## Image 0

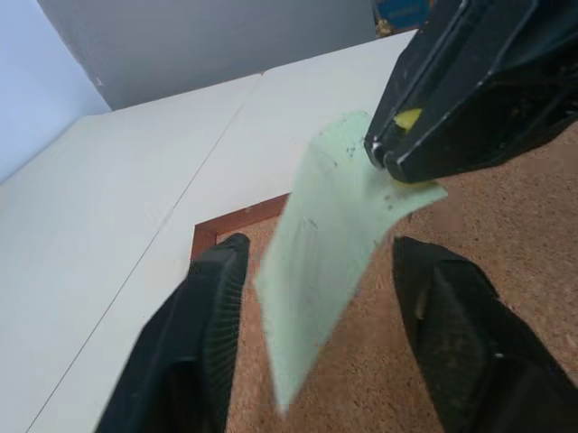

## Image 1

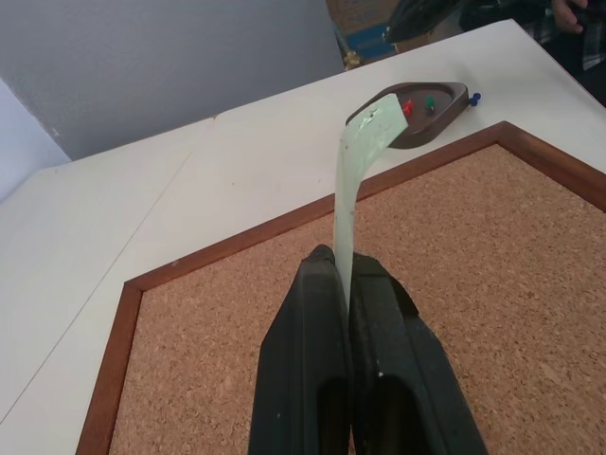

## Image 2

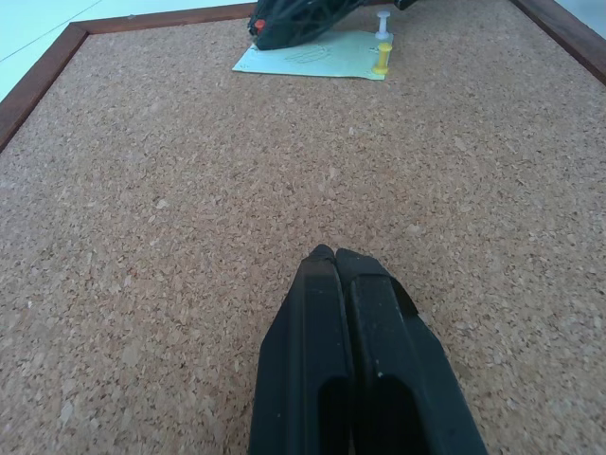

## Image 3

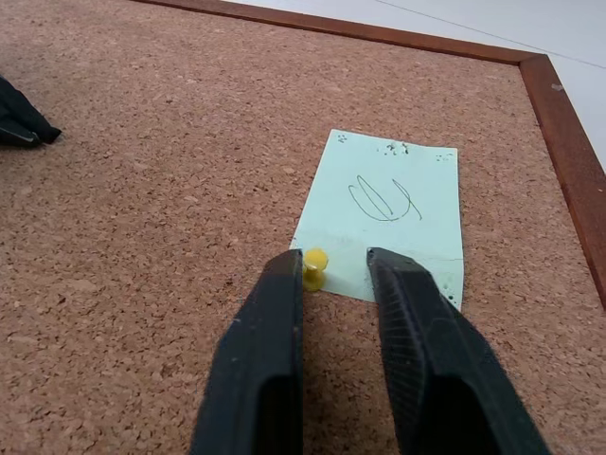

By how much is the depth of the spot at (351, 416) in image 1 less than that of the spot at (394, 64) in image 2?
117 millimetres
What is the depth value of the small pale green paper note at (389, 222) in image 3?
122 millimetres
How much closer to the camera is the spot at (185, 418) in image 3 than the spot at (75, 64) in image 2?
127 millimetres
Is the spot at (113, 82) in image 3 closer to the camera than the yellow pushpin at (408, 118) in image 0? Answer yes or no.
no
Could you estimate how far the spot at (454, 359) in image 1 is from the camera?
146 millimetres
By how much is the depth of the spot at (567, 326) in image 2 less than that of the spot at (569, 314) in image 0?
43 millimetres
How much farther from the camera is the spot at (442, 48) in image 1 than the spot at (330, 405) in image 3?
344 millimetres
